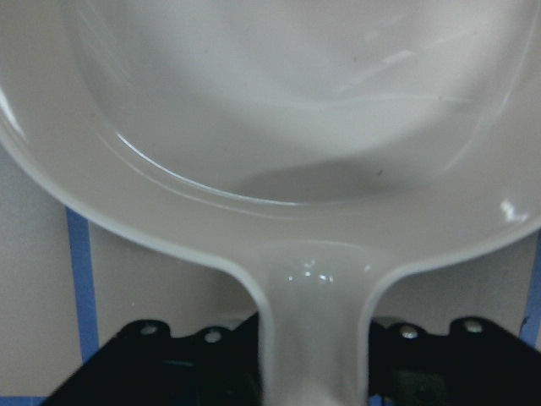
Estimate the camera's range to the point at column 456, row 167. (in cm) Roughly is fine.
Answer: The camera is 18 cm from the point at column 456, row 167.
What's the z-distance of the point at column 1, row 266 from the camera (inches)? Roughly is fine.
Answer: Around 8 in.
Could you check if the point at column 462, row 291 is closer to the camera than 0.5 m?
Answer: yes
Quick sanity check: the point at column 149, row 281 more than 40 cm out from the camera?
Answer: no
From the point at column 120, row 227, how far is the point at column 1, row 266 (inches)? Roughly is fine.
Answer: roughly 3 in
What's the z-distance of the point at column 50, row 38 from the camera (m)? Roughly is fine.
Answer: It's about 0.16 m away.
